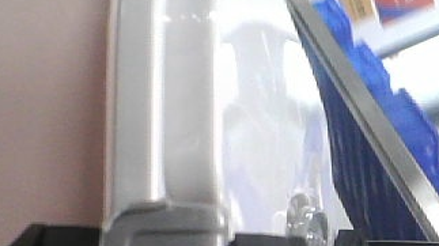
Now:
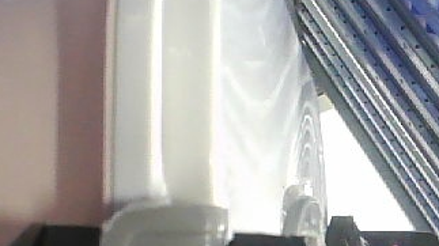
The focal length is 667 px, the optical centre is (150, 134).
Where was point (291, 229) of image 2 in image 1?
[296, 235]
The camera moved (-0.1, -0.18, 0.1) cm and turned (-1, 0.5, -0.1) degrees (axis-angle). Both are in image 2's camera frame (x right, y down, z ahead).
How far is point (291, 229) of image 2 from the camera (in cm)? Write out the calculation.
Same point in image 1: (296, 235)
Lens distortion: small
Corrected for the turn = (296, 235) rotated by (1, -0.5, 0.1) degrees = (289, 223)
Disparity in y = 223 - 229 = -6 px, too small to triangulate
Estimated depth ≈ 17.7 cm
